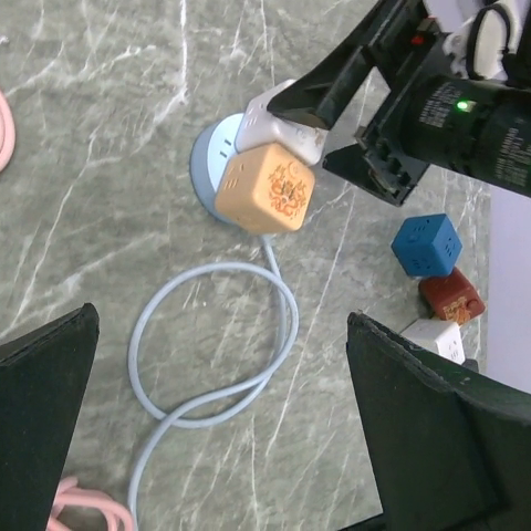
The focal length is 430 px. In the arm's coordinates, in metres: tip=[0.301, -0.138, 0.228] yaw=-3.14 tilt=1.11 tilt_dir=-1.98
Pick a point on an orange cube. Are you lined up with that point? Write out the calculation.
Orange cube: pixel (268, 191)
Spot straight below the gripper: (49, 308)
Error right in the picture ≈ 0.132 m
Error up in the picture ≈ 0.092 m
Picture right, in the arm's axes = (cos(yaw), sin(yaw)) = (cos(-3.14), sin(-3.14)) = (-1.000, -0.002)
Picture up, in the arm's axes = (-sin(yaw), cos(yaw)) = (0.002, -1.000)
Move = error right × picture right + error up × picture up = 0.132 × (-1.000, -0.002) + 0.092 × (0.002, -1.000) = (-0.132, -0.092) m
Goal = tip + move = (0.301, -0.138) + (-0.132, -0.092) = (0.169, -0.230) m
Distance to move = √((-0.132)² + (-0.092)²) = 0.161 m
Lined up (within 0.02 m)? 0.161 ≥ 0.02, so no
